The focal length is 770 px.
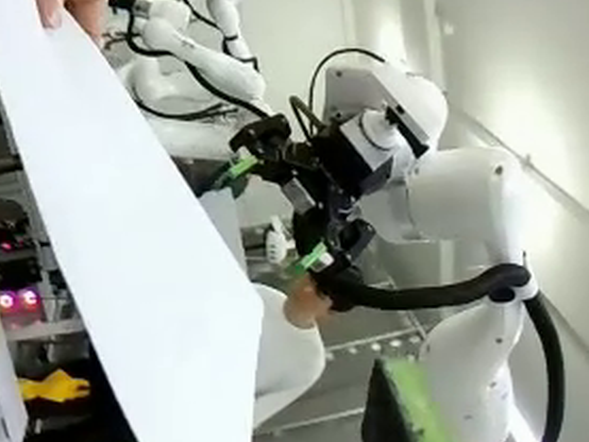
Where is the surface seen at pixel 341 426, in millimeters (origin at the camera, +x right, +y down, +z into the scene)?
(317, 1259, 4634)

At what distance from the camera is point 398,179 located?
30.65 inches

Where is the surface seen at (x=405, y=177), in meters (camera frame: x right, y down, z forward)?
(0.114, -0.043, 0.780)

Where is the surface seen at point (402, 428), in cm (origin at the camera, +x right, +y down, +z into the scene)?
(1.9, 3.5, 12.6)

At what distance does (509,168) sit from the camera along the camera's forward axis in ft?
2.50

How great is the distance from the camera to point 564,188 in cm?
310.0

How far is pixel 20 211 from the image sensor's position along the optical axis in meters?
2.44

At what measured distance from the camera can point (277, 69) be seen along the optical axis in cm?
514.7

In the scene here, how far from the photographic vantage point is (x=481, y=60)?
11.737ft

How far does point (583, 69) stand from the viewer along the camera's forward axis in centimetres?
274.0

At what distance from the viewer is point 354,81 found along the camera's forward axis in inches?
28.29

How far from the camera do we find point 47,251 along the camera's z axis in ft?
7.28
